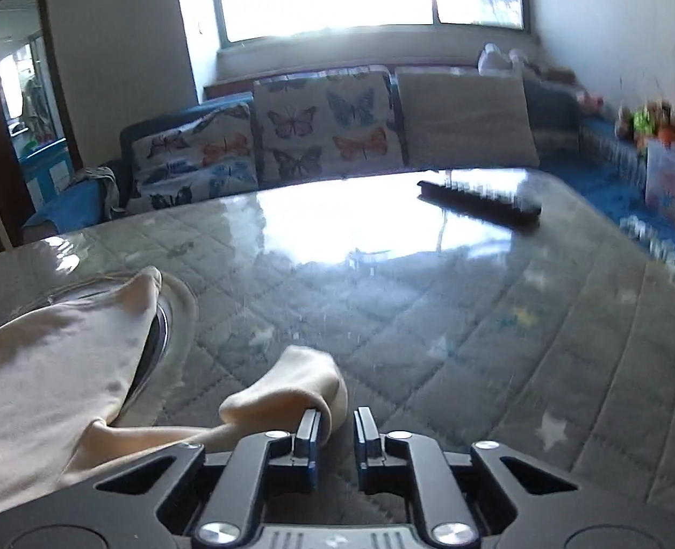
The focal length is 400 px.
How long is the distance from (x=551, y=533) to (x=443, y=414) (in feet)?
0.565

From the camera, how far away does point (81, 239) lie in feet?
1.781

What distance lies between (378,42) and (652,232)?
1964 millimetres

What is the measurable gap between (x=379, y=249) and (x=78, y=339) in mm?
304

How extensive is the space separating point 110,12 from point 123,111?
59.9cm

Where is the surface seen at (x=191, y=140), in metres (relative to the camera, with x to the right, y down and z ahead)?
(-0.666, -0.632, 1.689)

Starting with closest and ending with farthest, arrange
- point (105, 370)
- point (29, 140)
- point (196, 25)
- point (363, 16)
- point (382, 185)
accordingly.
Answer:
point (105, 370), point (382, 185), point (196, 25), point (363, 16), point (29, 140)

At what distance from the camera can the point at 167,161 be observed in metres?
1.689

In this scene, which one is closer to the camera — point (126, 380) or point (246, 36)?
point (126, 380)

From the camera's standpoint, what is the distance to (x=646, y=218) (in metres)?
1.058

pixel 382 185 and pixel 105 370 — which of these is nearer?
pixel 105 370

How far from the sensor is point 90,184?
1522mm

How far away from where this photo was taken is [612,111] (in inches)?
62.00

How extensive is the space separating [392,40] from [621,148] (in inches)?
61.17

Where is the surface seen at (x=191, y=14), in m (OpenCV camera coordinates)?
(-0.774, -1.436, 1.727)

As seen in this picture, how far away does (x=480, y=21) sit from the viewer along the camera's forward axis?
2.231m

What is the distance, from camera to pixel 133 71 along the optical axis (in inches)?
67.70

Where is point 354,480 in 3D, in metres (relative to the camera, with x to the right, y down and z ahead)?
(0.009, 0.103, 0.181)

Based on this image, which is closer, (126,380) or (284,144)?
(126,380)

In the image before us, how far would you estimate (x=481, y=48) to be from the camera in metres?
2.221

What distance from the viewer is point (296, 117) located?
5.483ft

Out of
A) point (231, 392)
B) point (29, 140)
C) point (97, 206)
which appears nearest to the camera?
point (231, 392)

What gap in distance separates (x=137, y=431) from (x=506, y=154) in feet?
5.829
